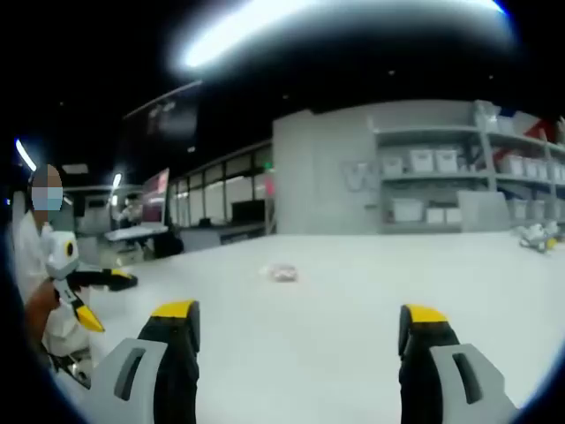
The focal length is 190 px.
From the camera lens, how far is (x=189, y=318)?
0.253 ft

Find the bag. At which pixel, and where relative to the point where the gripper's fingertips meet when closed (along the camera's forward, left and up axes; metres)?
[282, 273], offset (0.323, 0.041, -0.079)

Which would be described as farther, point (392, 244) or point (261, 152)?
point (261, 152)

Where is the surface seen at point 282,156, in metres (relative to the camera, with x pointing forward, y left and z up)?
(3.372, 0.223, 1.184)

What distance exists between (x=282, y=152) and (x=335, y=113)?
1.265 meters

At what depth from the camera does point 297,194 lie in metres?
3.297

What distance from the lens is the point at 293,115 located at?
10.592ft

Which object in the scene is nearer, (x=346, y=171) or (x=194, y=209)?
(x=346, y=171)

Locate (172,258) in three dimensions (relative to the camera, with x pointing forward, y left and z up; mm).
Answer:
(683, 541, -172)

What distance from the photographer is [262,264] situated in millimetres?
607

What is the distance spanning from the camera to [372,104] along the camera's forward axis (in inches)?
106.77

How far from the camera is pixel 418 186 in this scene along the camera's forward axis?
8.102 ft

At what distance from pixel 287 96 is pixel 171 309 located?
3509 mm

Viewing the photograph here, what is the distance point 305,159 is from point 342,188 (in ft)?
2.699

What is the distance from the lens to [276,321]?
0.264m

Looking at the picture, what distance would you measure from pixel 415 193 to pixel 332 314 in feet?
9.720

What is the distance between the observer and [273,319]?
0.885ft

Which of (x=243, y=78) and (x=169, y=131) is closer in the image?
(x=169, y=131)
